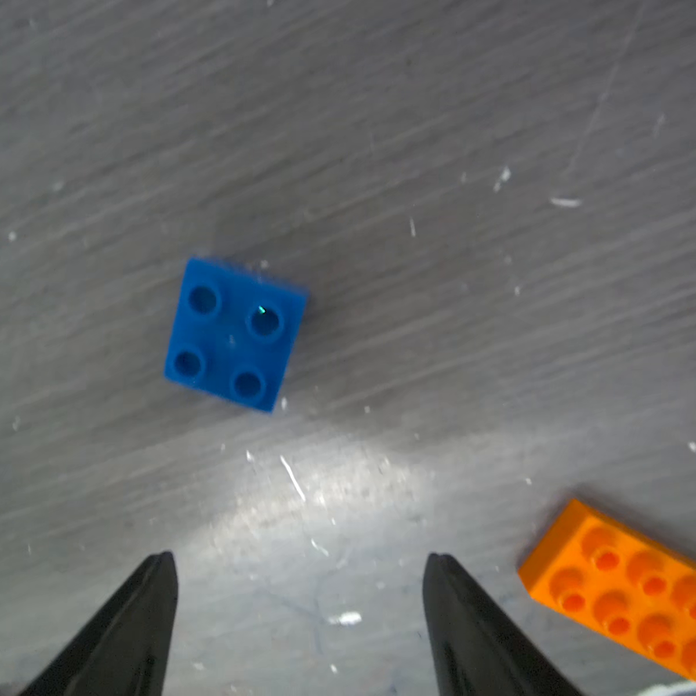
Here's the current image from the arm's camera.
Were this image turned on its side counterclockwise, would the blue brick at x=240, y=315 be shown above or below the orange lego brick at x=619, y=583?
below
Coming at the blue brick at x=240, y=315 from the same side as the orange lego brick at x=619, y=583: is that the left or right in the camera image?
right
